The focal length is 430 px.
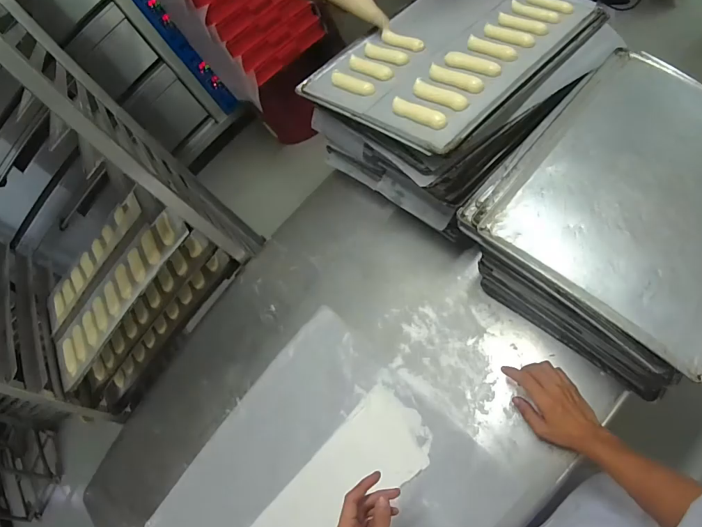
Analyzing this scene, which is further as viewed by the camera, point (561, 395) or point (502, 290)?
point (502, 290)

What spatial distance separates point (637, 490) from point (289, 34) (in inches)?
71.13

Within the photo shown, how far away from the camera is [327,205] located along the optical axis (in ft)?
2.789

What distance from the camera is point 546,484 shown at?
1.555ft

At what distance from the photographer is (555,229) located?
471mm

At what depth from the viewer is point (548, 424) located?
0.479m

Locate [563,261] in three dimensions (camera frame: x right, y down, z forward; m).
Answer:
(0.243, -0.007, 0.450)

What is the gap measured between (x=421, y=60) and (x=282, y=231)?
424mm

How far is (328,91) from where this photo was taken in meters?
0.664

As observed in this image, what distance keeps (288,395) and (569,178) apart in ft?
1.784

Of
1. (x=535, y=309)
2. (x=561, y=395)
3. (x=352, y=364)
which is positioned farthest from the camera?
(x=352, y=364)

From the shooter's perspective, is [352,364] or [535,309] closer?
[535,309]

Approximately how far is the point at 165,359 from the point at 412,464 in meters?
0.576

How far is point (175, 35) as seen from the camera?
5.673ft

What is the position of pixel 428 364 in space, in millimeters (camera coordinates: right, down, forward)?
(116, 152, 622)

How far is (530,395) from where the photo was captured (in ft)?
1.643

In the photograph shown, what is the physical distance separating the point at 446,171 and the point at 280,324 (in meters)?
0.398

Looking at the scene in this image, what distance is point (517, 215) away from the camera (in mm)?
496

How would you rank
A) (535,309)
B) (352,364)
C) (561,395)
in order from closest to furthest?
(561,395) → (535,309) → (352,364)

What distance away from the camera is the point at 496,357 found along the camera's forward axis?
0.590 m

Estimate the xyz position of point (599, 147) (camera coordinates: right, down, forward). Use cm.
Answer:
(33.0, -17.0, 49.8)

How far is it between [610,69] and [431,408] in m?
0.615
